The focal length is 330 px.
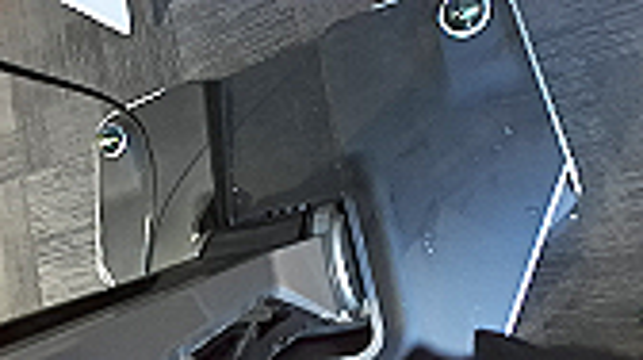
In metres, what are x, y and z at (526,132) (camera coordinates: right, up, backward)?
(0.233, 0.056, -0.363)

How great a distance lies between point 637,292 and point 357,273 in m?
0.543

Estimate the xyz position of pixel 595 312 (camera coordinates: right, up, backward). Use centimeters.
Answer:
(50.0, -22.8, -58.5)

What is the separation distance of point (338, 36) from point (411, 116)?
162mm

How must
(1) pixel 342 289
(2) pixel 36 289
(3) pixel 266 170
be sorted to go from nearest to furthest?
(1) pixel 342 289 → (3) pixel 266 170 → (2) pixel 36 289

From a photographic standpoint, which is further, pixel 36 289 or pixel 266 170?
pixel 36 289

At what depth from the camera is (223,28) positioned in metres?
0.777

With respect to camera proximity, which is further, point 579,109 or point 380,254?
point 579,109

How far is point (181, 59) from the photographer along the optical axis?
0.813 meters

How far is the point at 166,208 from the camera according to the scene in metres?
0.514

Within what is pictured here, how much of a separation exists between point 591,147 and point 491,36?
0.366 m

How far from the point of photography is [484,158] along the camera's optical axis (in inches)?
14.78

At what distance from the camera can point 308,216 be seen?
37.4 cm

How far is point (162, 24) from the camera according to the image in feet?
2.725

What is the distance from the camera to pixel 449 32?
1.324 ft

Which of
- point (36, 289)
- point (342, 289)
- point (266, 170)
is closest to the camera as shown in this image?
point (342, 289)

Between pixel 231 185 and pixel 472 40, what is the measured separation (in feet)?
1.235

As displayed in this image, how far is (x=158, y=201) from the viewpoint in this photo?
1.708ft

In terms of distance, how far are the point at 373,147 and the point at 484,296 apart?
210 mm

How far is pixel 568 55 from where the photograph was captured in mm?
602

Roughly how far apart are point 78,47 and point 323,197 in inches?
35.37

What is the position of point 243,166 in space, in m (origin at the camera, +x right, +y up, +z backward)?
(-0.106, 0.025, -0.513)

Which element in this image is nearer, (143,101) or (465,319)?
(465,319)
